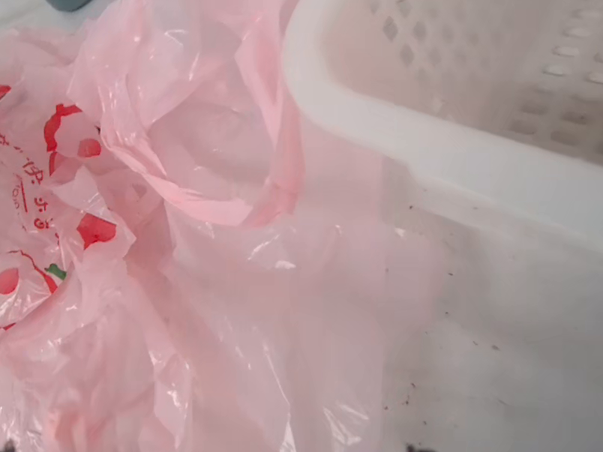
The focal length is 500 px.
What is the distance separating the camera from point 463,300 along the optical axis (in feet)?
0.724

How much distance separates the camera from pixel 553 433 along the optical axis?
7.66 inches

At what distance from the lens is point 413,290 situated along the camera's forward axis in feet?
0.750

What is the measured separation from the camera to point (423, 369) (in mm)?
216

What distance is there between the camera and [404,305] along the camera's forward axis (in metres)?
0.227

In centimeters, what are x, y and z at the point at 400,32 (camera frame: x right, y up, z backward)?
(3.4, 6.6, -19.1)

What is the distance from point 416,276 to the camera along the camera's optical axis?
9.07 inches

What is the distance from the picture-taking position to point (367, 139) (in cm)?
14.3

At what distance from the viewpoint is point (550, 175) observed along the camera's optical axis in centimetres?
12.2

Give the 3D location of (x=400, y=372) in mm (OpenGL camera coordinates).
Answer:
(37, -55, -218)

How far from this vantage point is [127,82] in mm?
216
